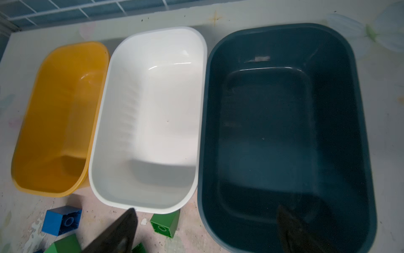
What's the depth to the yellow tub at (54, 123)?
Around 28.5 centimetres
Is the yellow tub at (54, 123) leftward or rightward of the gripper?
Left
